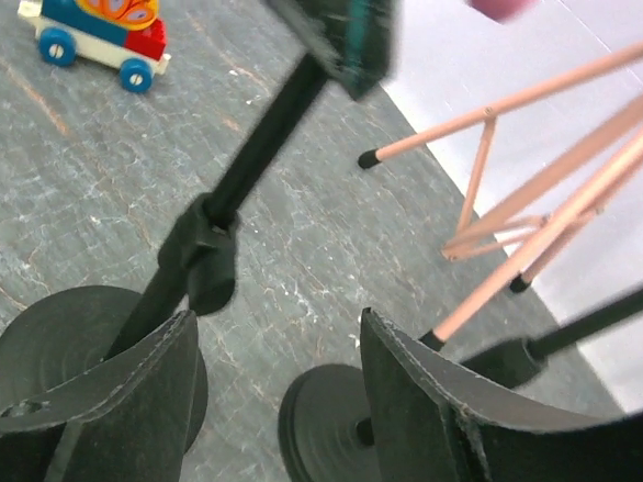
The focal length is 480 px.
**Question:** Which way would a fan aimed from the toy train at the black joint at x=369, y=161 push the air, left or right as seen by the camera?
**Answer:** right

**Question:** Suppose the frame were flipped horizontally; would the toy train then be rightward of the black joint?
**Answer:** yes

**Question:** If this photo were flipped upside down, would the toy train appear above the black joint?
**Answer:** no

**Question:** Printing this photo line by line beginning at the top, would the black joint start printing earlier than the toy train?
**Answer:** no

